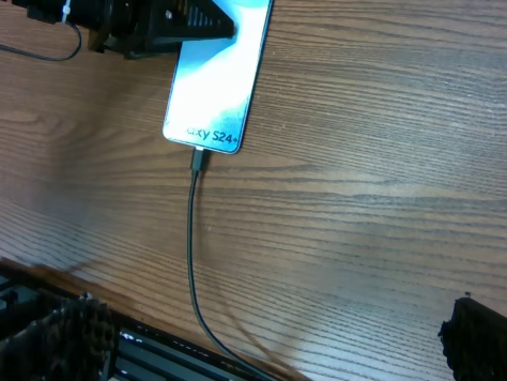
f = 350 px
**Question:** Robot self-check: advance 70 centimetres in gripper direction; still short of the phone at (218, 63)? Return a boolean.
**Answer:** False

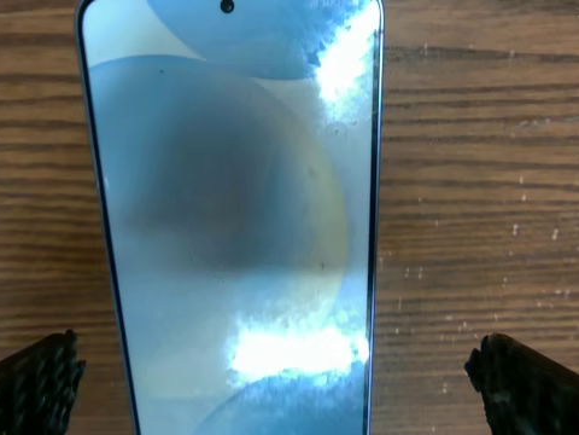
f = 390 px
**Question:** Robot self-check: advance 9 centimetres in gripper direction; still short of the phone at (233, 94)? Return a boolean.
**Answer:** False

